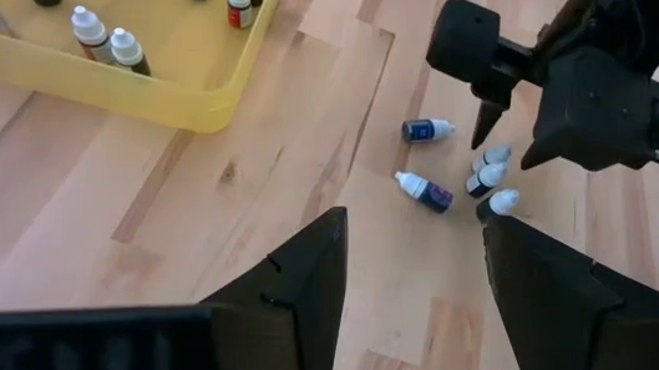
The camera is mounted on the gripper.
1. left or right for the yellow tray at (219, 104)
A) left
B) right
A)
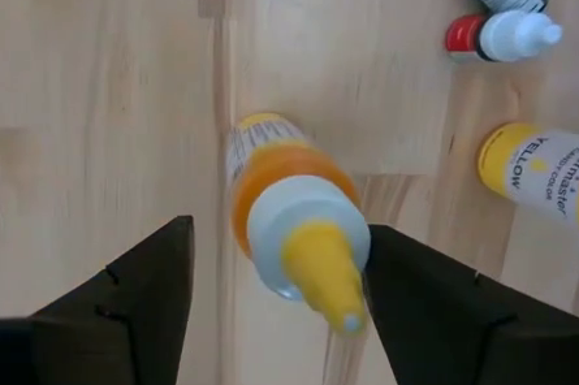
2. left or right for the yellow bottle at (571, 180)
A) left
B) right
B)
